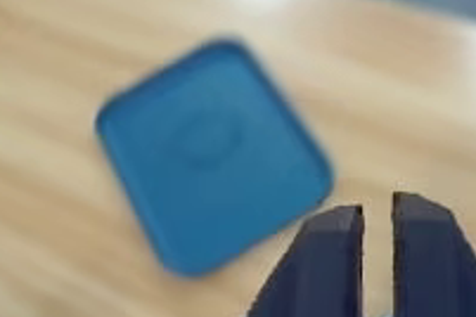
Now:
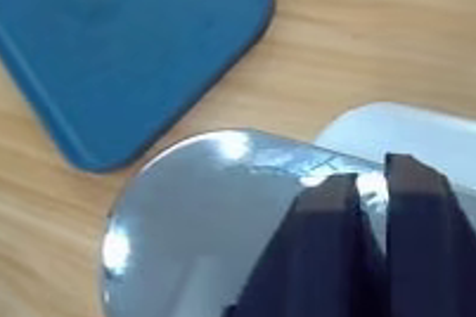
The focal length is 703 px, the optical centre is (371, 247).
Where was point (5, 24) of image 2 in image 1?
[124, 157]
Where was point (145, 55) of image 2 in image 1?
[230, 201]
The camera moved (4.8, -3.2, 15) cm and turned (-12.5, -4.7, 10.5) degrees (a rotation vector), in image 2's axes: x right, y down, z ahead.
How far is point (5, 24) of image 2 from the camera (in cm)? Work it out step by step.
Match in image 1: (124, 157)
Lens distortion: small
Without the rotation = (124, 157) rotated by (12.5, 4.7, -10.5) degrees = (151, 43)
Disparity in x = 151 - 5 = 146 px
Pixels from centre = 151 - 371 = -220 px
Depth = (focal length · move right - pixels from centre · move ahead) / disparity = (703 · 4.8 - (-220) · 15) / 146 = (3374.4 - (-3300)) / 146 = 6674.4 / 146 = 45.7 cm
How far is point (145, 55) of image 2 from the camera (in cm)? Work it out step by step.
Match in image 1: (230, 201)
Lens distortion: small
Without the rotation = (230, 201) rotated by (12.5, 4.7, -10.5) degrees = (265, 67)
Disparity in x = 265 - 145 = 120 px
Pixels from centre = 265 - 371 = -106 px
Depth = (focal length · move right - pixels from centre · move ahead) / disparity = (703 · 4.8 - (-106) · 15) / 120 = (3374.4 - (-1590)) / 120 = 4964.4 / 120 = 41.4 cm
